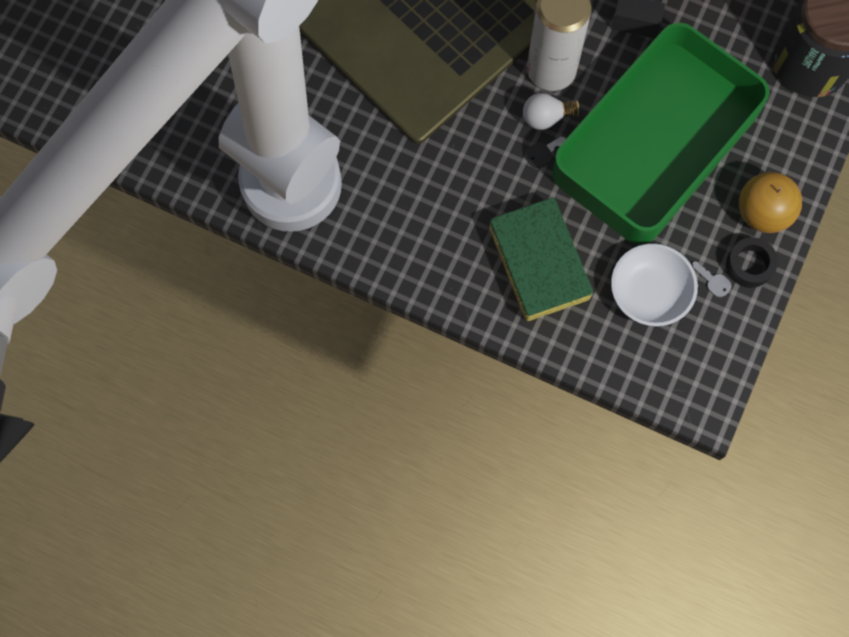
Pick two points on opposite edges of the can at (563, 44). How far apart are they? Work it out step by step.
Real size ≈ 5.1 cm
Edges: (531, 39), (582, 47)
Apparent size = √((582 − 531)² + (47 − 39)²) = 52 px
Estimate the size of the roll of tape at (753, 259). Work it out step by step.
Real size ≈ 5.3 cm
Edges: (733, 280), (769, 244)
Apparent size = √((769 − 733)² + (280 − 244)²) = 51 px
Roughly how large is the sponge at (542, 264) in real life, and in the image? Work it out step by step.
Real size ≈ 11.2 cm
Edges: (521, 208), (560, 309)
Apparent size = √((560 − 521)² + (309 − 208)²) = 108 px
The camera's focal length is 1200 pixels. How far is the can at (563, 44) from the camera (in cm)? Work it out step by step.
Distance = focal length × real size / apparent size = 1200 × 5.1 / 52 = 117.7 cm
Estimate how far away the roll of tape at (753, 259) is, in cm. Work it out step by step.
Distance = focal length × real size / apparent size = 1200 × 5.3 / 51 = 124.7 cm
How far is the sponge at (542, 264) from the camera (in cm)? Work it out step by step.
Distance = focal length × real size / apparent size = 1200 × 11.2 / 108 = 124.4 cm
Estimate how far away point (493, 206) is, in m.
1.253
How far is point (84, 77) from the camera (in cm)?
129.7
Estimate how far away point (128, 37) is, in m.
1.310
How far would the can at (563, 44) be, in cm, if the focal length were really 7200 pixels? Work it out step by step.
Distance = focal length × real size / apparent size = 7200 × 5.1 / 52 = 706.2 cm
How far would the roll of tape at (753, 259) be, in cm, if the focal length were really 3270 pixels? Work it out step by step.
Distance = focal length × real size / apparent size = 3270 × 5.3 / 51 = 339.8 cm
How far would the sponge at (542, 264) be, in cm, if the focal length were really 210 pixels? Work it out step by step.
Distance = focal length × real size / apparent size = 210 × 11.2 / 108 = 21.8 cm
